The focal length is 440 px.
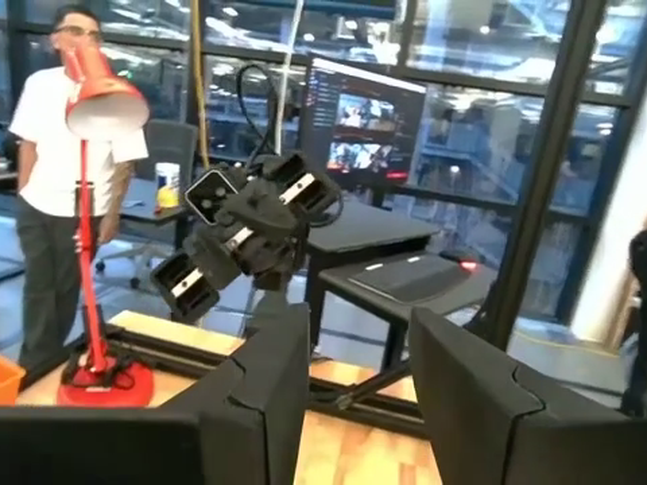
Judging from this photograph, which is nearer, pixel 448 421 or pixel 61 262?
pixel 448 421

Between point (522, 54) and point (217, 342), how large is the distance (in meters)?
2.817

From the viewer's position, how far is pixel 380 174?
154.1 cm

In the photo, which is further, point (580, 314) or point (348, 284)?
point (580, 314)

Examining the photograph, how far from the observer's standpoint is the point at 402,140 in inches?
62.36

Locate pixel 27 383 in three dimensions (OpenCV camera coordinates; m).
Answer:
(-0.481, 0.229, 0.691)

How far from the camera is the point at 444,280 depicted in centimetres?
123.8

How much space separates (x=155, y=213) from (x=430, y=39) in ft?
6.833

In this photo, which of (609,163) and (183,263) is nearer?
(183,263)

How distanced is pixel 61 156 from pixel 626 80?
3.103 meters

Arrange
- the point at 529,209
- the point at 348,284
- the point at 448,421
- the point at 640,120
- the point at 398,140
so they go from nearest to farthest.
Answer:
1. the point at 448,421
2. the point at 529,209
3. the point at 348,284
4. the point at 398,140
5. the point at 640,120

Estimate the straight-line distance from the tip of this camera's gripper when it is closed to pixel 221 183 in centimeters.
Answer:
35.8

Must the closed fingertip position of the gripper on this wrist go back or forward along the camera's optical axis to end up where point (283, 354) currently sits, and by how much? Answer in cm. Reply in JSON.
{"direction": "back", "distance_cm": 3.3}

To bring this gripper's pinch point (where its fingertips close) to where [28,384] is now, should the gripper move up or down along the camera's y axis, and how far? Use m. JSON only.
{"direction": "down", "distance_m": 0.212}

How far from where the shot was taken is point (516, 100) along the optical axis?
2893 millimetres

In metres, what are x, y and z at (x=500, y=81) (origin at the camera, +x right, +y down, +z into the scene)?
(1.163, -1.058, 2.882)

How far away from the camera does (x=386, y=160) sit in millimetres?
1547

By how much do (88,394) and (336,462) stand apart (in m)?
0.400

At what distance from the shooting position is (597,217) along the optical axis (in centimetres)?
292.9

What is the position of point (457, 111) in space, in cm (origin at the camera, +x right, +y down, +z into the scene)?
(90.6, -88.9, 297.1)

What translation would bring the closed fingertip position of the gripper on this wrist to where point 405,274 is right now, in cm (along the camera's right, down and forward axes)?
(22.0, 6.9, 112.0)

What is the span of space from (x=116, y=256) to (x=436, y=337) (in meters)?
3.211

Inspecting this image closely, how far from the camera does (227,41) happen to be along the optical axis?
10.288 feet

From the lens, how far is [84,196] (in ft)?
2.355

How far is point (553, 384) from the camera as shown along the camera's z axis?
68mm

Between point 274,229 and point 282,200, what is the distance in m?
0.035

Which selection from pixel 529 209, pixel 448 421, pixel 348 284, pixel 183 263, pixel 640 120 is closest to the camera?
pixel 448 421
